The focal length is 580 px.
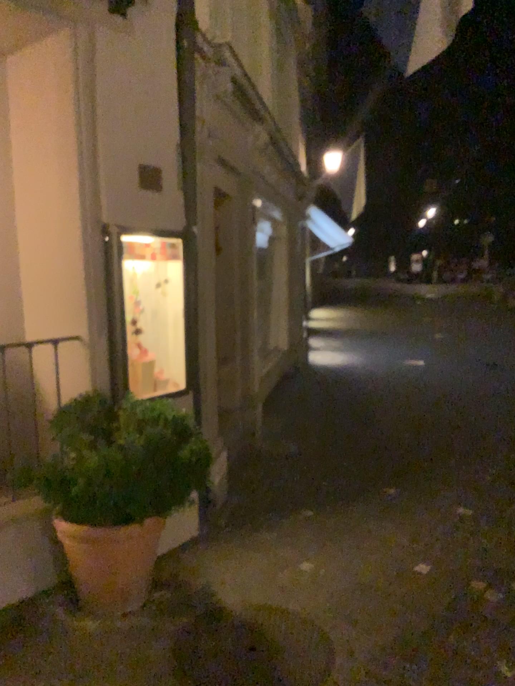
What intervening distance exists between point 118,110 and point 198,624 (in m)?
2.67

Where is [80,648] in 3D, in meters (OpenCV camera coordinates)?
(-0.78, 1.39, 2.56)

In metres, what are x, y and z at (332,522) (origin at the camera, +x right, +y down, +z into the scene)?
(0.53, 1.29, 3.99)

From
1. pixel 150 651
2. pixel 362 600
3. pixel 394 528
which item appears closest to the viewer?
pixel 150 651

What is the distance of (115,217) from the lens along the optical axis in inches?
124

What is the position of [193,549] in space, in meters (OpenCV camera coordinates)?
(-0.39, 1.32, 3.57)

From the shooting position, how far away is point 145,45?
3.23m

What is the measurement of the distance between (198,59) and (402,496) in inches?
136

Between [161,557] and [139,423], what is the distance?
1108mm

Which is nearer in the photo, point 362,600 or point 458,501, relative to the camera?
point 362,600

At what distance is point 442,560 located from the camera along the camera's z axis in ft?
11.3

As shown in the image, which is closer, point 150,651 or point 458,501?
point 150,651

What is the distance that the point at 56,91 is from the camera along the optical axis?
10.3 feet

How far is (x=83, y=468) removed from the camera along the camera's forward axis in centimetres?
244

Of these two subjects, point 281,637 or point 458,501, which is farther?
point 458,501

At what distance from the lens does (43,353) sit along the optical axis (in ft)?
11.1

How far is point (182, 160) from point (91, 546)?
219cm

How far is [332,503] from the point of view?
4348 mm

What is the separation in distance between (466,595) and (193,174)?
2.84 m

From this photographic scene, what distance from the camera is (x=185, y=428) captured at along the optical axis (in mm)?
2805

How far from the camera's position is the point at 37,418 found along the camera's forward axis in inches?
137

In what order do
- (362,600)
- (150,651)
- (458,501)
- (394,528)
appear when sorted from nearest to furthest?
(150,651) < (362,600) < (394,528) < (458,501)

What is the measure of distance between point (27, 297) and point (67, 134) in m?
0.98
